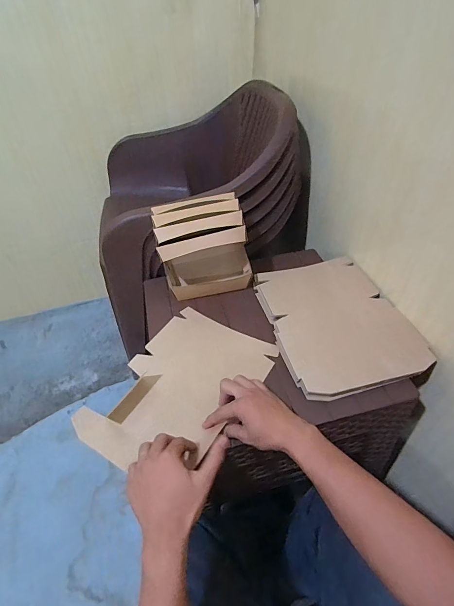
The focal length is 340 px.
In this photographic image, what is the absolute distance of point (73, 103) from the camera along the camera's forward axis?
1.13m

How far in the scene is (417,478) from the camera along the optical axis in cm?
75.0

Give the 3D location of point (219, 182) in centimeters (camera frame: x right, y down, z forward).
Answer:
(-2.6, -41.3, 115.4)

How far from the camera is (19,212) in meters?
1.32

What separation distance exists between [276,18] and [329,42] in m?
0.31

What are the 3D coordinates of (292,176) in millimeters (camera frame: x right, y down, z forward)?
(164, -318, 848)

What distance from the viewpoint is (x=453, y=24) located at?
47.2 centimetres

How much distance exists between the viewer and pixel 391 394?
0.58 metres

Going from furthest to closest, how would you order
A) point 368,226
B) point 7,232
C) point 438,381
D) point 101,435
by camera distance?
1. point 7,232
2. point 368,226
3. point 438,381
4. point 101,435

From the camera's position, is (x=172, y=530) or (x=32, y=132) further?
(x=32, y=132)

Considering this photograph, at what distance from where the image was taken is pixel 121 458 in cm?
52.1

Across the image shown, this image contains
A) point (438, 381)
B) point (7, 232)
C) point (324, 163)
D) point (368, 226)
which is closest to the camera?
point (438, 381)

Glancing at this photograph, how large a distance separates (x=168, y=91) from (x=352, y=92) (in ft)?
2.44

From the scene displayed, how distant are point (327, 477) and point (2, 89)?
4.553ft

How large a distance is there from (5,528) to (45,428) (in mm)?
304

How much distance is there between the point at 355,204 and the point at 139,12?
0.94 metres

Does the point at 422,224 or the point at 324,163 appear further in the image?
the point at 324,163

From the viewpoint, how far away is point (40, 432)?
121.0 cm

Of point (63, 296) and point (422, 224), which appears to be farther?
point (63, 296)

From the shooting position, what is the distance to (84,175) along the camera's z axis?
1.27 metres

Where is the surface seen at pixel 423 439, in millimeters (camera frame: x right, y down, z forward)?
(410, 285, 706)

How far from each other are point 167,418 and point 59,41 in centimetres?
116.9

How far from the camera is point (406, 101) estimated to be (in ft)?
1.87
